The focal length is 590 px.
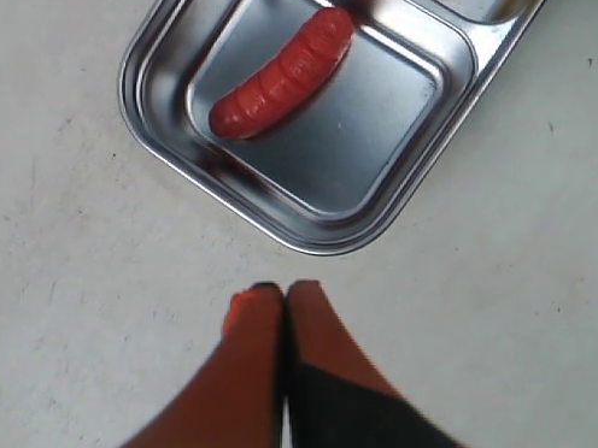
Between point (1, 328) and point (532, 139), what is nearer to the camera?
point (532, 139)

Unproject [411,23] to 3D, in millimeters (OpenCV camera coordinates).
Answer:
(56, -100, 292)

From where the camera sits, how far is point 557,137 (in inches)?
12.12

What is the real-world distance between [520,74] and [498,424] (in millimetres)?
180

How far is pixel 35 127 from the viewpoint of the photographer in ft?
1.116

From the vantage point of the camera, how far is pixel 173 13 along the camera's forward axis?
10.93 inches

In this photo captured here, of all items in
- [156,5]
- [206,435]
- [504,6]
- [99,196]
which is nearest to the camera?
[206,435]

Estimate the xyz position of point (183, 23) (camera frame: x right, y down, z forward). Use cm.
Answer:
(-5.8, -10.2, 29.3)

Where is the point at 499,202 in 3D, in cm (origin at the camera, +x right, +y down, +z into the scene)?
(10.4, -1.1, 31.3)

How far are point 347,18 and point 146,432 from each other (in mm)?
270

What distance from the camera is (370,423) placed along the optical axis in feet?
0.239

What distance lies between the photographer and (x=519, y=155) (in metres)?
0.311

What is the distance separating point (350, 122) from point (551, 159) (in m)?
0.104

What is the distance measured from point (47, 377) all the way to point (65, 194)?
0.105 m

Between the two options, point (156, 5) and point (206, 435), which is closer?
point (206, 435)

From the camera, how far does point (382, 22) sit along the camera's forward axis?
308mm

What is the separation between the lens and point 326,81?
0.319 metres

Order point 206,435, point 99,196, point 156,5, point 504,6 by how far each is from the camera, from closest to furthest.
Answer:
point 206,435 → point 156,5 → point 504,6 → point 99,196

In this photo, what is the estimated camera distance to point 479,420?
32.0 centimetres

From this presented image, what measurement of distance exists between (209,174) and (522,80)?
0.169 metres

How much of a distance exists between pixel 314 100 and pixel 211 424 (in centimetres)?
26.5

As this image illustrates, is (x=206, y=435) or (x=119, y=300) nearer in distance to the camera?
(x=206, y=435)

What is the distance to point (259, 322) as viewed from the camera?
0.099m
